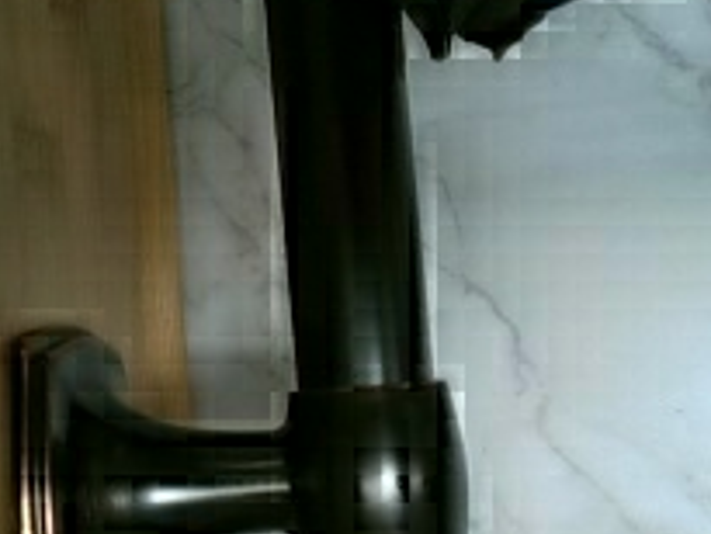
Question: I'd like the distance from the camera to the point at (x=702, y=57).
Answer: Roughly 9.0 in.

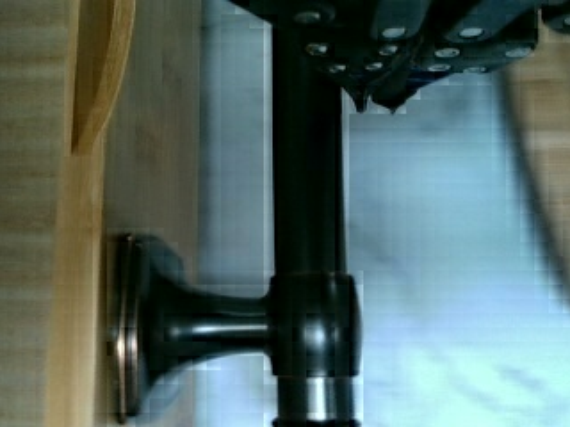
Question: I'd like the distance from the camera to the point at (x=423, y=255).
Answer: Roughly 9.0 in.

